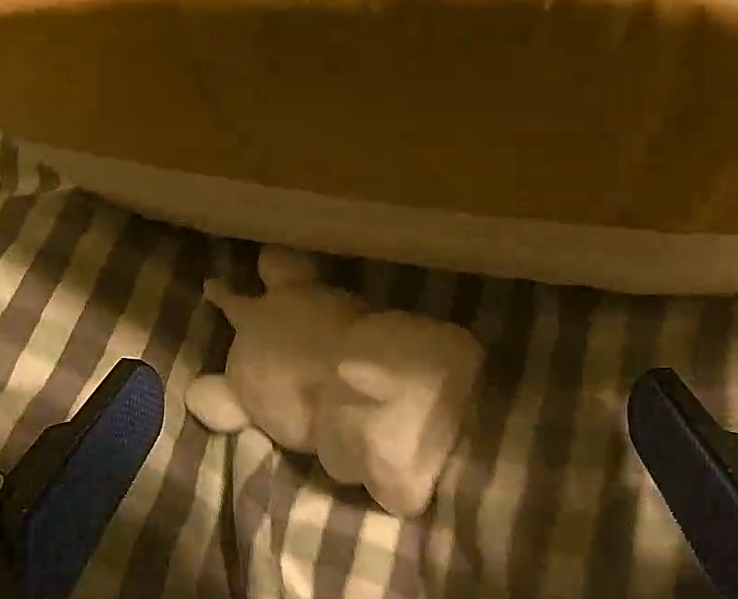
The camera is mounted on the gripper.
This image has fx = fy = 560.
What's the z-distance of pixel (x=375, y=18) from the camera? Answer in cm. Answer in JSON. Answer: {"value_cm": 4.4}
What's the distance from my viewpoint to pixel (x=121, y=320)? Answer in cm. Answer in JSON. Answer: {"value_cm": 13.7}
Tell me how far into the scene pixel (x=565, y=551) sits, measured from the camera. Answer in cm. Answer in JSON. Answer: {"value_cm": 10.7}
